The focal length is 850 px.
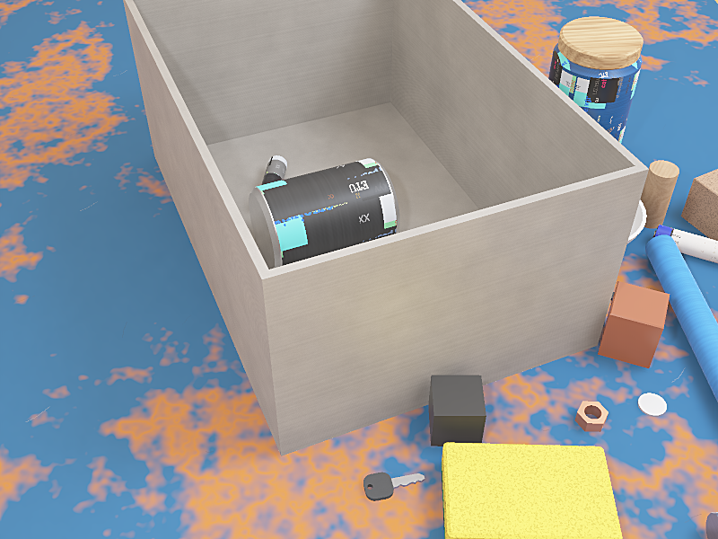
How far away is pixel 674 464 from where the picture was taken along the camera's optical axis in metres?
0.581

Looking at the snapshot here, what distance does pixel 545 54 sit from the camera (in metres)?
0.985

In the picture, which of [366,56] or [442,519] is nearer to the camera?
[442,519]

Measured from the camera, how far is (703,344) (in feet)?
2.075

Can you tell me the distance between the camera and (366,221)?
686mm

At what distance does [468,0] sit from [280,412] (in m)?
0.714

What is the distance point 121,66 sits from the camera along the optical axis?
0.966 m

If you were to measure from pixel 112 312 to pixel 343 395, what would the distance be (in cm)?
22.7

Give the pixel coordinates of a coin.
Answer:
(652, 404)

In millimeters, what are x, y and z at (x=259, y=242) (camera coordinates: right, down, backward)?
(-84, -22, -714)

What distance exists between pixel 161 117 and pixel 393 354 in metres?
0.291

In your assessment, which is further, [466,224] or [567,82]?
[567,82]

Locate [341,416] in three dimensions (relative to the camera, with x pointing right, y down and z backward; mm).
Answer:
(-12, 101, -584)

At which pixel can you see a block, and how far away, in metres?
(634, 324), 0.619 metres

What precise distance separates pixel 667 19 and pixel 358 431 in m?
0.724

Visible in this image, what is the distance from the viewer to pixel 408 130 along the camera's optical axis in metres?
0.867

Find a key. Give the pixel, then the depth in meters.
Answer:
(387, 484), 0.566 meters

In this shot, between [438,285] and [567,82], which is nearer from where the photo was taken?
[438,285]

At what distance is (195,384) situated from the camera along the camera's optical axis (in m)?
0.631

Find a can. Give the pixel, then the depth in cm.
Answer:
[323, 212], 67.3 cm

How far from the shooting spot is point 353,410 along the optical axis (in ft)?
1.919
